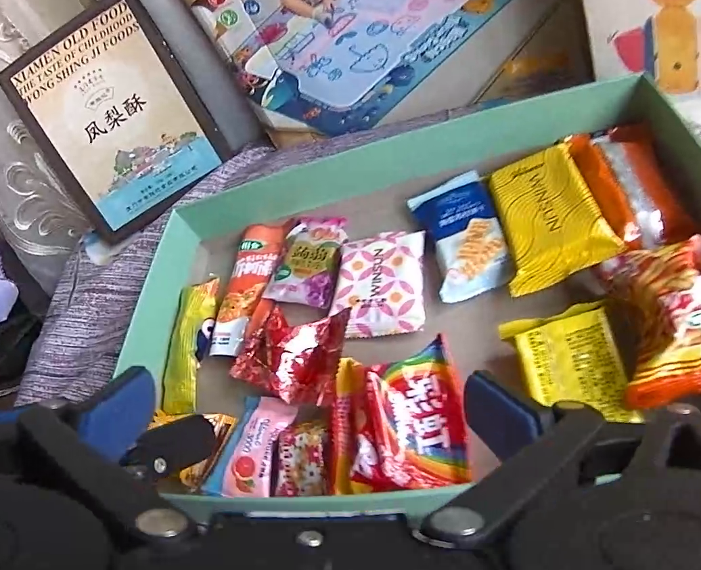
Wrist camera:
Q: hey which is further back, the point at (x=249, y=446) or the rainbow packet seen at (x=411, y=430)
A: Comparing the rainbow packet seen at (x=411, y=430) and the point at (x=249, y=446), the more distant object is the point at (x=249, y=446).
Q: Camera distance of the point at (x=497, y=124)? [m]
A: The point at (x=497, y=124) sits 0.321 m from the camera.
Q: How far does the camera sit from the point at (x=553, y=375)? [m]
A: The camera is separated from the point at (x=553, y=375) by 0.228 m.
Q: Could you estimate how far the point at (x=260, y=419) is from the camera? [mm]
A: The z-distance from the camera to the point at (x=260, y=419) is 291 mm.
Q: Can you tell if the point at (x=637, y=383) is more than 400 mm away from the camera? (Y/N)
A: N
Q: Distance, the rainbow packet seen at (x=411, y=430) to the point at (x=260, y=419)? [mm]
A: The Euclidean distance from the rainbow packet seen at (x=411, y=430) to the point at (x=260, y=419) measures 99 mm.
